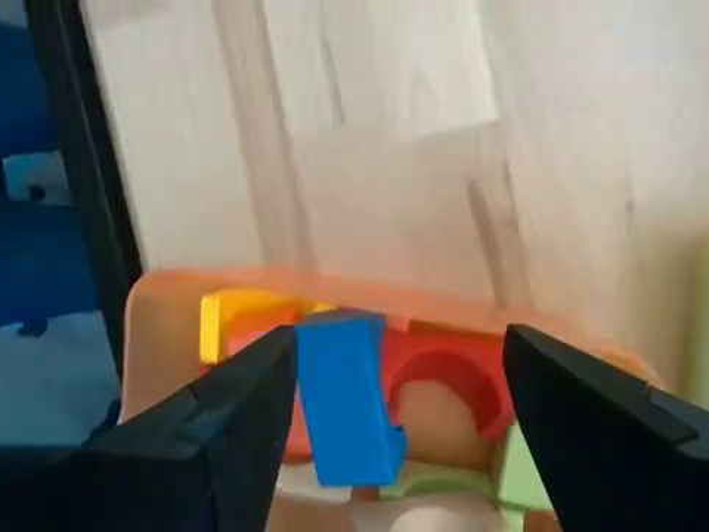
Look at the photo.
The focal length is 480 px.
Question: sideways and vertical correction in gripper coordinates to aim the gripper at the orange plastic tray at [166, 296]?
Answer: In the end effector's frame, pointing the fingers straight at the orange plastic tray at [166, 296] calls for a shift of 9 cm left and 2 cm down.

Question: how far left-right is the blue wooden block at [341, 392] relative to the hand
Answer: 2 cm left to line up with the blue wooden block at [341, 392].

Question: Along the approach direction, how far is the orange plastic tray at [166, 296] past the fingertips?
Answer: 7 cm forward.

